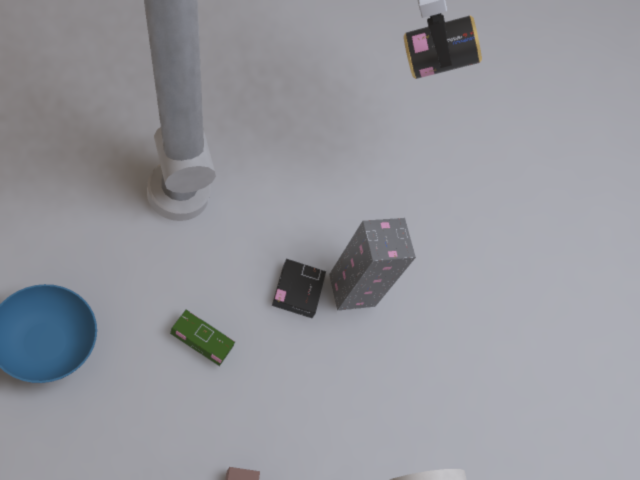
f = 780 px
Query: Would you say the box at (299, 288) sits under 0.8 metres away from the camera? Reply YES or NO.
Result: NO
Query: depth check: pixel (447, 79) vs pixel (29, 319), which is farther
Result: pixel (447, 79)
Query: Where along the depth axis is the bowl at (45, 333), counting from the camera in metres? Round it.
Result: 1.2
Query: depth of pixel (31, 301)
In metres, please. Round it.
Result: 1.2
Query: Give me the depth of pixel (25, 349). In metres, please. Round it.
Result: 1.2
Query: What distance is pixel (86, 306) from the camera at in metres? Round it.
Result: 1.2
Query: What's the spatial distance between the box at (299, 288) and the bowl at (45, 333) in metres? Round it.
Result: 0.4
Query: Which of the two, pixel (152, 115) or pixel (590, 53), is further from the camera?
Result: pixel (590, 53)
